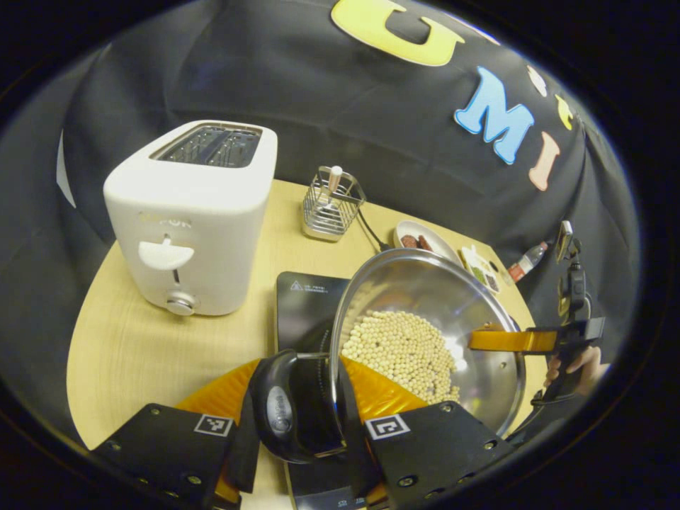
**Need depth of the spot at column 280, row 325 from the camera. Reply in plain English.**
From the viewpoint of this photo, the spot at column 280, row 325 is 8 in away.

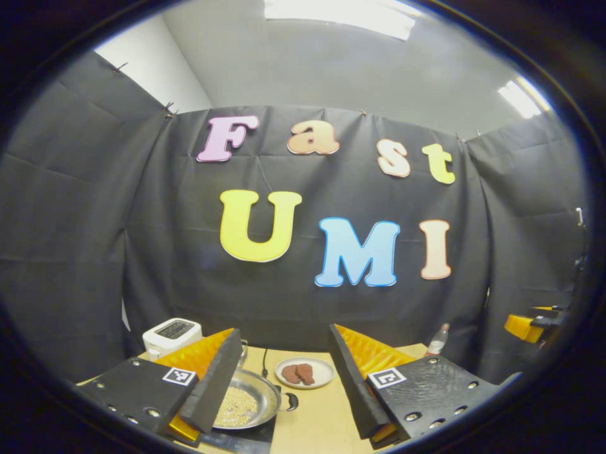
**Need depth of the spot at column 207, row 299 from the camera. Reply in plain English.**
From the viewpoint of this photo, the spot at column 207, row 299 is 29 in away.

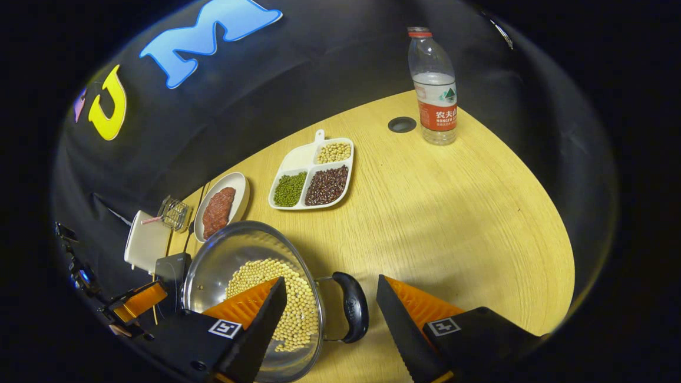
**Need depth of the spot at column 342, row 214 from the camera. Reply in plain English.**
From the viewpoint of this photo, the spot at column 342, row 214 is 10 in away.

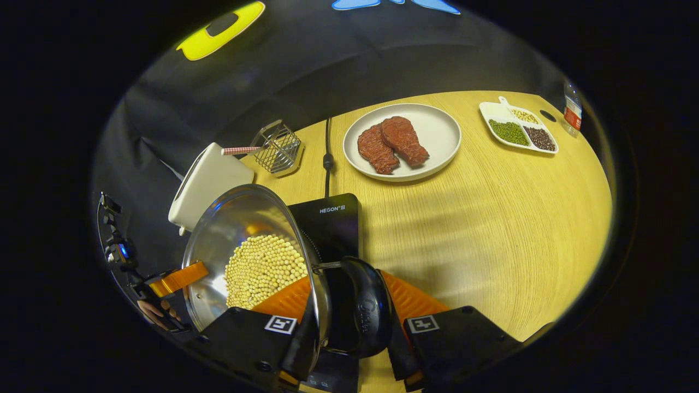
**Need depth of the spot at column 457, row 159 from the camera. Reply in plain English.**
From the viewpoint of this photo, the spot at column 457, row 159 is 9 in away.

